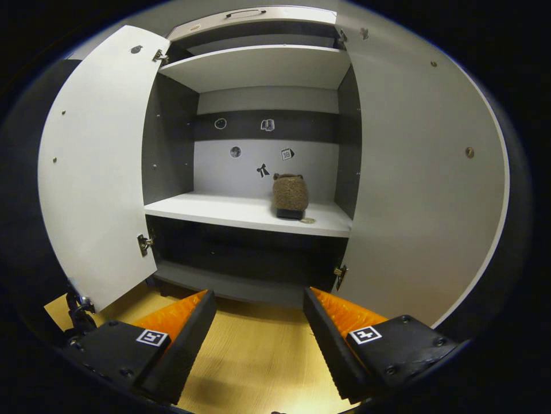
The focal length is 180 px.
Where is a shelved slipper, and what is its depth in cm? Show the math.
Location: (290, 194)
Endpoints: (271, 195), (308, 198)
Span in pixels = sqrt((308 - 271)**2 + (198 - 195)**2) = 37 px
Physical span ~ 7.1 cm
Depth = focal length * physical span / span in pixels = 180 * 7.1 / 37 = 34.5 cm
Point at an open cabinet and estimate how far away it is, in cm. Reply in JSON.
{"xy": [256, 252], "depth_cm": 57.3}
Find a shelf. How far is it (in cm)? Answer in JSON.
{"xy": [221, 210], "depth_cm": 39.9}
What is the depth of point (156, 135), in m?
0.400
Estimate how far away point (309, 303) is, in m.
0.123
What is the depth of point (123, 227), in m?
0.323
